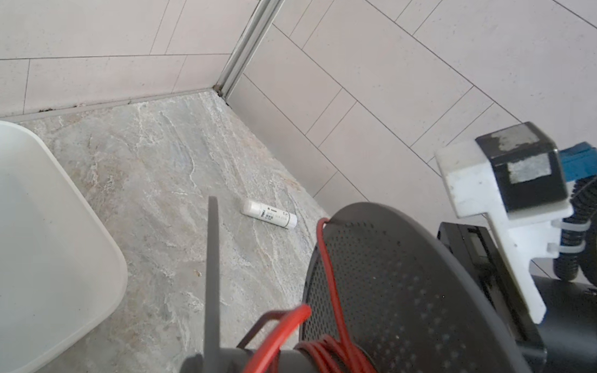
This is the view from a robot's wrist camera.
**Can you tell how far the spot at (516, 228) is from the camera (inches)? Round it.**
9 inches or so.

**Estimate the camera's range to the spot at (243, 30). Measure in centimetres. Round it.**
Roughly 76 centimetres from the viewpoint.

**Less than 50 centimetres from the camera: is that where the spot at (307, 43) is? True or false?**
False.

